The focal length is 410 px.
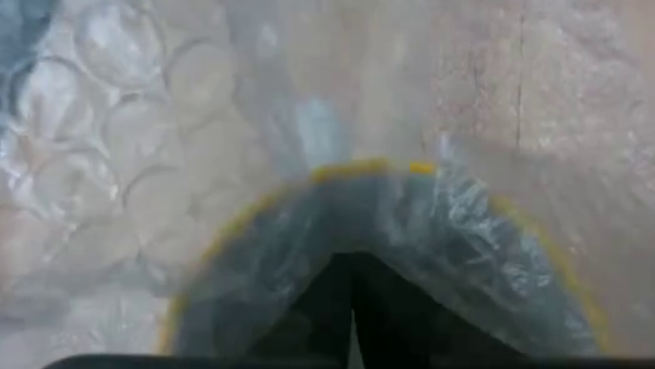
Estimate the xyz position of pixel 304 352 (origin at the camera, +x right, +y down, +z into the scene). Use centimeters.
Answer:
(-0.3, 2.4, 5.7)

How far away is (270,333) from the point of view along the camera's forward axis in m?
0.062

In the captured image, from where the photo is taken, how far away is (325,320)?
6.7 cm

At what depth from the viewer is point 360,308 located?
0.089m

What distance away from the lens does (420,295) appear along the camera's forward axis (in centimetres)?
7.9

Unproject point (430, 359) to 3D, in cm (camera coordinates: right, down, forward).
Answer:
(1.4, 2.5, 5.6)

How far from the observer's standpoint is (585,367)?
35mm

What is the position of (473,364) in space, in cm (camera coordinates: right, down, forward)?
(1.6, 2.0, 4.5)

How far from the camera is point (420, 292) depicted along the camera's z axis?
0.080 metres

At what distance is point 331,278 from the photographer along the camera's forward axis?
8.7cm

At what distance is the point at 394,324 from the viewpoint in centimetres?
7.0

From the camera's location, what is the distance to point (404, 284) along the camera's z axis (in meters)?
0.084
